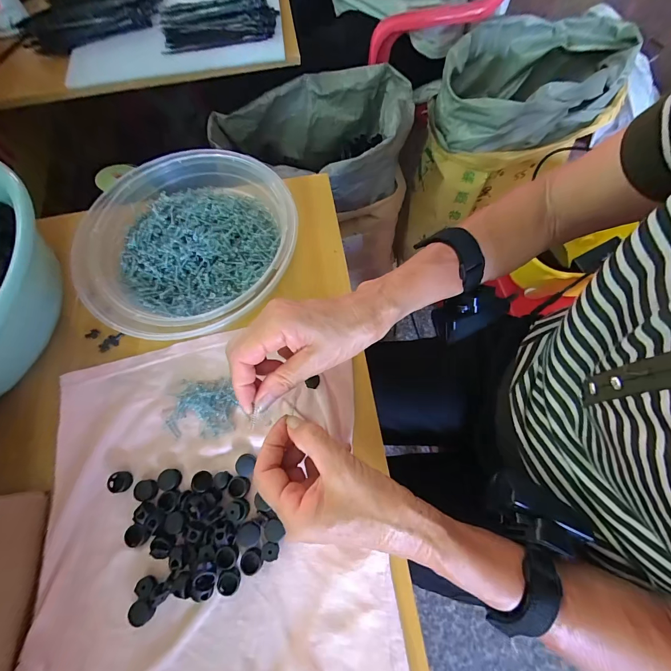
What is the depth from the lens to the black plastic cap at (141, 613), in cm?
25.4
